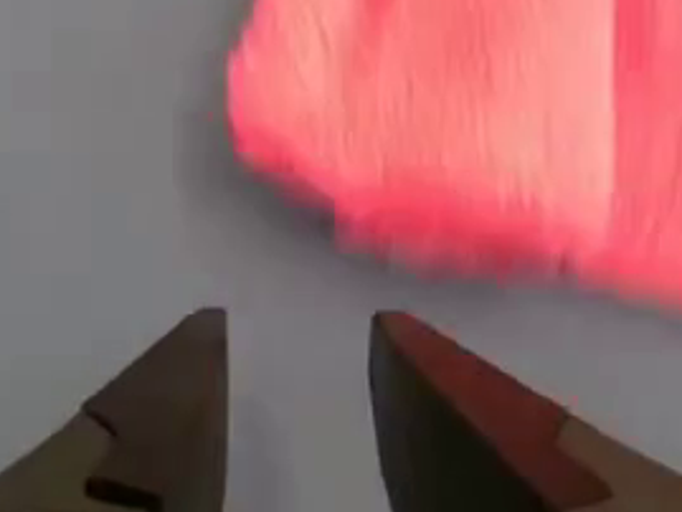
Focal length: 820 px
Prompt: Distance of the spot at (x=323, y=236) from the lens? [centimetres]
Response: around 15.2 cm

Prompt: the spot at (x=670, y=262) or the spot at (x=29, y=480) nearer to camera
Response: the spot at (x=29, y=480)

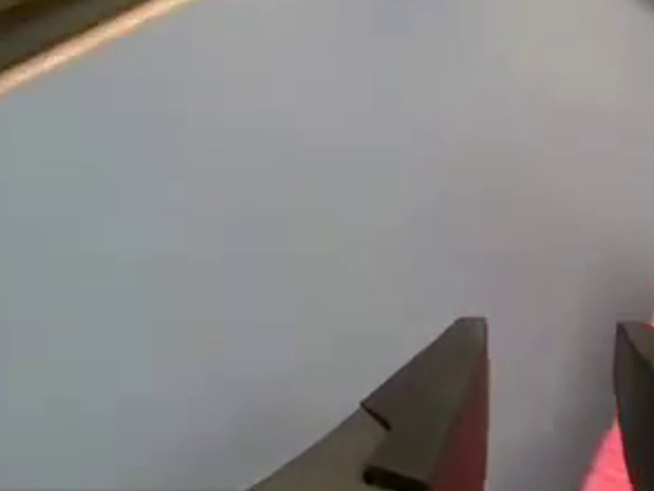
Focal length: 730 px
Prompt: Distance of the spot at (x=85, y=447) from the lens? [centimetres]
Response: around 12.6 cm

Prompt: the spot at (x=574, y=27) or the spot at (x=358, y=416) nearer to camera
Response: the spot at (x=358, y=416)

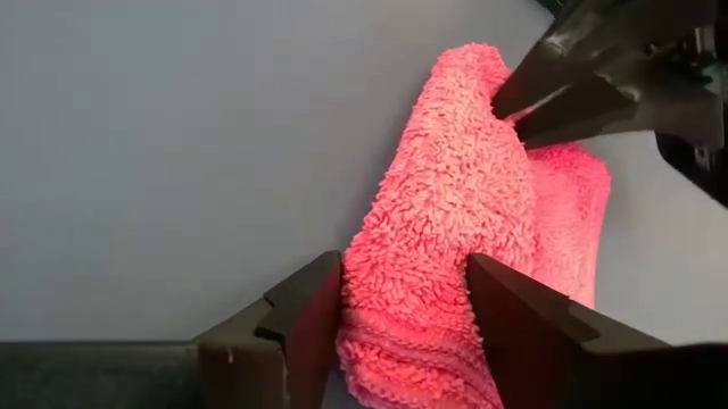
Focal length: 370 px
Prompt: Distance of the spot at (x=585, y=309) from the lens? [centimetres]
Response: around 7.0 cm

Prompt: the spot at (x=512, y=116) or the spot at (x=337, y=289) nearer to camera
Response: the spot at (x=337, y=289)

